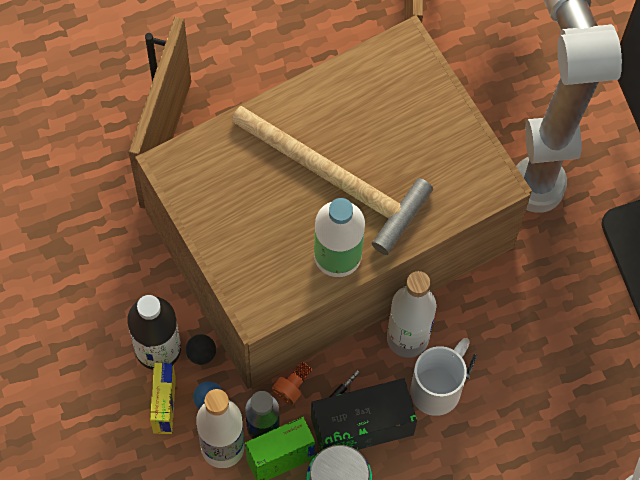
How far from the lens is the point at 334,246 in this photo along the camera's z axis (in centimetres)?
231.0

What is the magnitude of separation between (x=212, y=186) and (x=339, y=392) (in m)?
0.345

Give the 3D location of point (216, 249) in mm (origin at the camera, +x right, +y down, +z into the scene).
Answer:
(-137, 13, 2424)

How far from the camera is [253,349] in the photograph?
94.68 inches

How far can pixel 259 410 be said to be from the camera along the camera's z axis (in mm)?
2425

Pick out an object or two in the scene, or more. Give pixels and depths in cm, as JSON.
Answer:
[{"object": "hammer", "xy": [343, 179], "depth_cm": 243.6}, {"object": "box", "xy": [280, 450], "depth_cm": 243.6}]

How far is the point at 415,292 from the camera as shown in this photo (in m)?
2.377

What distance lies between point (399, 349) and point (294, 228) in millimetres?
255

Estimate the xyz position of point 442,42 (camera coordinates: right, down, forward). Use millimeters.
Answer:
(184, -297, 2766)

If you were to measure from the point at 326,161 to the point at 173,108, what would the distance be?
0.307 meters

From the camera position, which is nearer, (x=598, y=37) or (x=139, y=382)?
(x=598, y=37)

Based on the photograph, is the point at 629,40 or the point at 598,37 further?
the point at 629,40

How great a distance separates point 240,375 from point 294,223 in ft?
0.850

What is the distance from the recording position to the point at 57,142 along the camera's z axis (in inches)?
106.19

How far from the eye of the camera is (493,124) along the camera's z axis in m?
2.718

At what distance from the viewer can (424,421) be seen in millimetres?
2554

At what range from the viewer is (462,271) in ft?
8.571

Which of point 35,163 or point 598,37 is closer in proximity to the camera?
point 598,37
